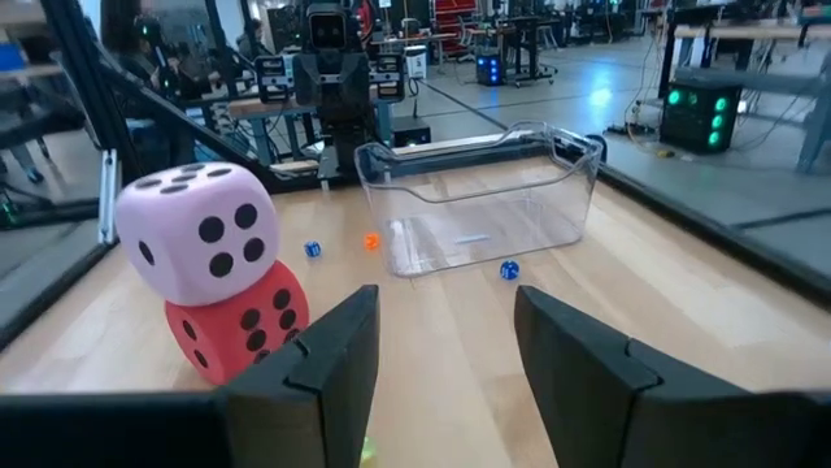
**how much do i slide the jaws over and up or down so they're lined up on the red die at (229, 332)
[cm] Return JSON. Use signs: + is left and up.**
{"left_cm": 14.1, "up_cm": -11.5}

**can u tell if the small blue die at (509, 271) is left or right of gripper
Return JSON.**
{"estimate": "right"}

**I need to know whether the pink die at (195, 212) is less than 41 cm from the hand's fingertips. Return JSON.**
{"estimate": true}

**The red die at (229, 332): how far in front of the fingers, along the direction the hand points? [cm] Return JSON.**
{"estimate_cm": 15.6}

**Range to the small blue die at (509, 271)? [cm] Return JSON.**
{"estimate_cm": 42.8}

